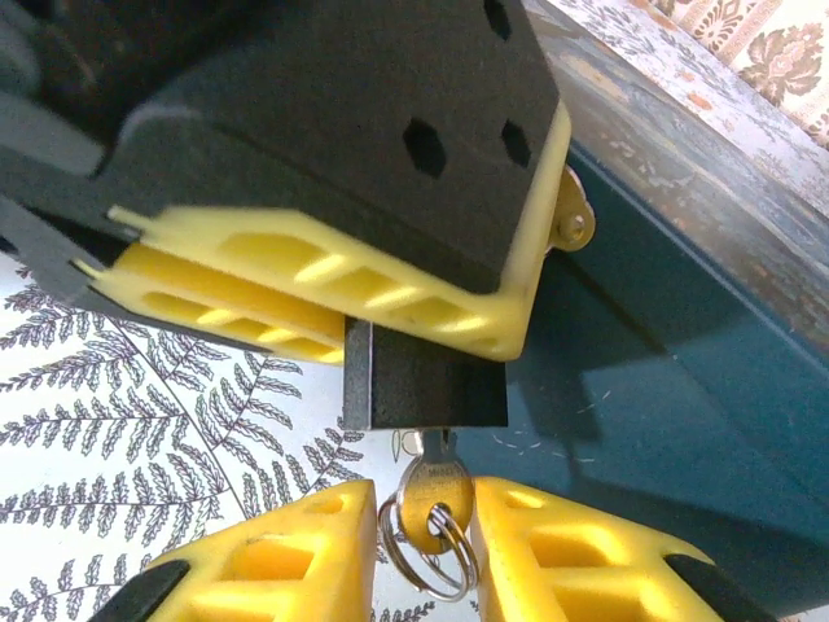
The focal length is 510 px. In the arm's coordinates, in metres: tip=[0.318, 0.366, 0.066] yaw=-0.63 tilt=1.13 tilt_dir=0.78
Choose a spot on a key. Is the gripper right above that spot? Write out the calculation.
Key: at (434, 499)
Where the gripper would land: (424, 503)
Error right in the image ≈ -0.001 m
Error up in the image ≈ -0.002 m
Image right, in the arm's axes = (cos(yaw), sin(yaw)) = (cos(-0.63), sin(-0.63)) = (0.808, -0.589)
Image up, in the arm's axes = (-sin(yaw), cos(yaw)) = (0.589, 0.808)
Move = error right * image right + error up * image up = -0.001 * (0.808, -0.589) + (-0.002) * (0.589, 0.808) = (-0.002, -0.001) m
Goal = tip + move = (0.318, 0.366) + (-0.002, -0.001) = (0.316, 0.365) m
Length of the move = sqrt((-0.002)^2 + (-0.001)^2) = 0.002 m
Lined up (within 0.02 m)? 0.002 < 0.02, so yes
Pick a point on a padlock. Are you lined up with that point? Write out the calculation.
Padlock: at (421, 382)
Where the gripper would land: (424, 503)
Error right in the image ≈ -0.010 m
Error up in the image ≈ 0.009 m
Image right, in the arm's axes = (cos(yaw), sin(yaw)) = (cos(-0.63), sin(-0.63)) = (0.808, -0.589)
Image up, in the arm's axes = (-sin(yaw), cos(yaw)) = (0.589, 0.808)
Move = error right * image right + error up * image up = -0.010 * (0.808, -0.589) + 0.009 * (0.589, 0.808) = (-0.003, 0.013) m
Goal = tip + move = (0.318, 0.366) + (-0.003, 0.013) = (0.315, 0.379) m
Length of the move = sqrt((-0.003)^2 + 0.013^2) = 0.013 m
Lined up (within 0.02 m)? 0.013 < 0.02, so yes
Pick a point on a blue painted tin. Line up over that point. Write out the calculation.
Blue painted tin: at (674, 389)
Where the gripper would land: (424, 503)
Error right in the image ≈ 0.040 m
Error up in the image ≈ 0.015 m
Image right, in the arm's axes = (cos(yaw), sin(yaw)) = (cos(-0.63), sin(-0.63)) = (0.808, -0.589)
Image up, in the arm's axes = (-sin(yaw), cos(yaw)) = (0.589, 0.808)
Move = error right * image right + error up * image up = 0.040 * (0.808, -0.589) + 0.015 * (0.589, 0.808) = (0.041, -0.011) m
Goal = tip + move = (0.318, 0.366) + (0.041, -0.011) = (0.359, 0.355) m
Length of the move = sqrt(0.041^2 + (-0.011)^2) = 0.042 m
Lined up already (within 0.02 m)? 0.042 >= 0.02, so no
